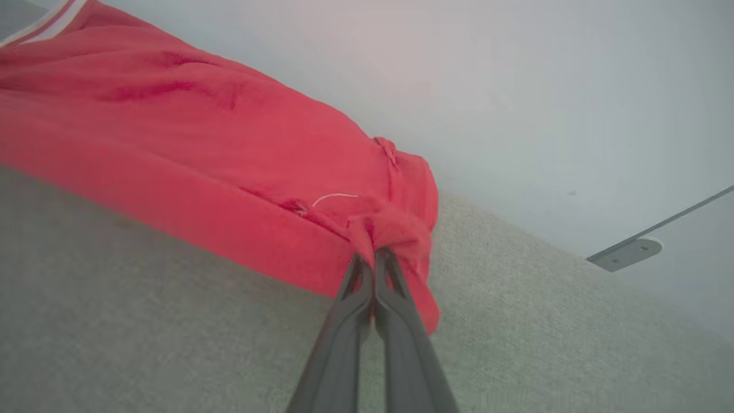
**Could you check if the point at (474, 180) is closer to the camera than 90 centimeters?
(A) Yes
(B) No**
A

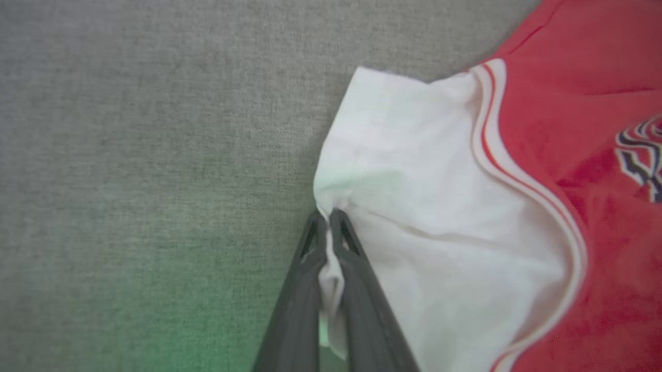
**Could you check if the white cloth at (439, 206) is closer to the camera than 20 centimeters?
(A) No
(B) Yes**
B

